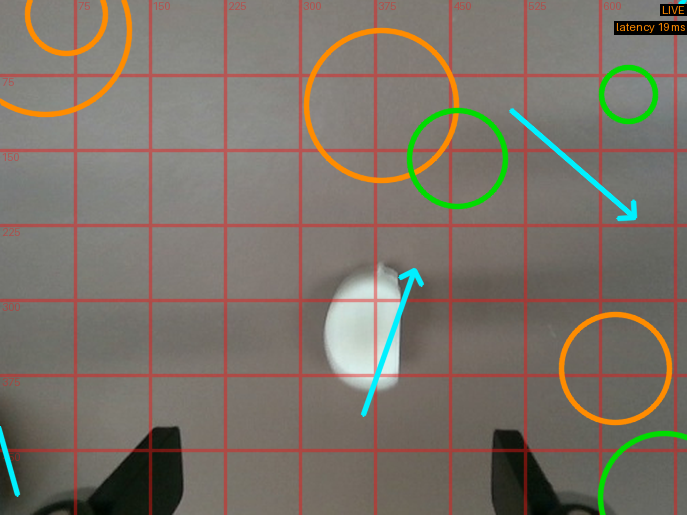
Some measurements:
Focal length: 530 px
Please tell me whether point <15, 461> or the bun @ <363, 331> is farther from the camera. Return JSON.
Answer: {"estimate": "point <15, 461>"}
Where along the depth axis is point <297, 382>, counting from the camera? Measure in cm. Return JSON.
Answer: {"estimate_cm": 33.8}
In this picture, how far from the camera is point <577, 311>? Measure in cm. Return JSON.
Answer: {"estimate_cm": 31.4}
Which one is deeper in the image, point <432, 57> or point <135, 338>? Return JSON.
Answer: {"estimate": "point <135, 338>"}
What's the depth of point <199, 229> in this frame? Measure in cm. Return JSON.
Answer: {"estimate_cm": 32.1}
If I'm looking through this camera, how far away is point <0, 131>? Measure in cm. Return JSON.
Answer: {"estimate_cm": 31.8}
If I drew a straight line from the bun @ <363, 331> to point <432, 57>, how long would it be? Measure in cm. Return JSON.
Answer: {"estimate_cm": 15.8}
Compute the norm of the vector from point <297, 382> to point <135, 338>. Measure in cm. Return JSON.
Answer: {"estimate_cm": 10.6}
